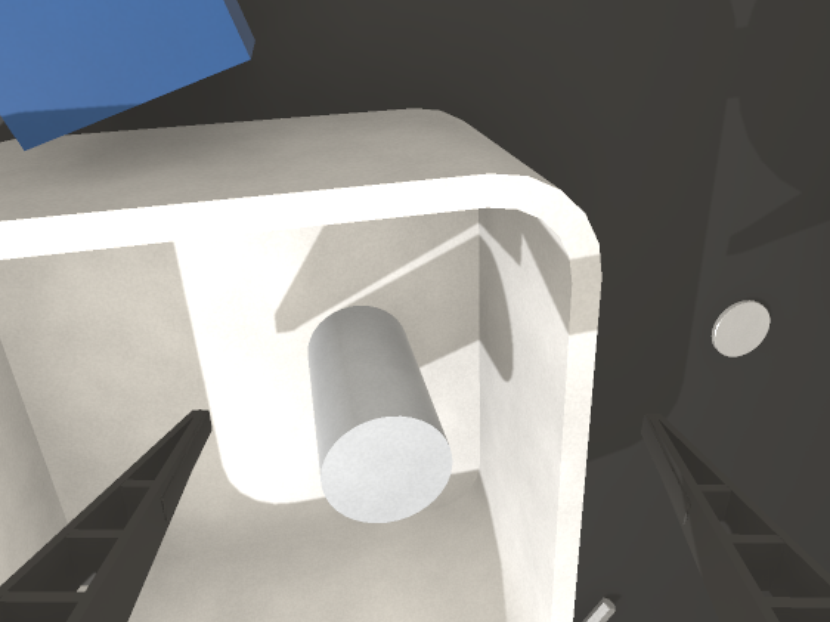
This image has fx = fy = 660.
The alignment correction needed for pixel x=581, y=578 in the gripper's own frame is 6.3 cm to the right and 12.2 cm down.
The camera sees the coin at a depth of 23.1 cm.
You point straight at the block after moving 5.8 cm to the left and 9.4 cm up.
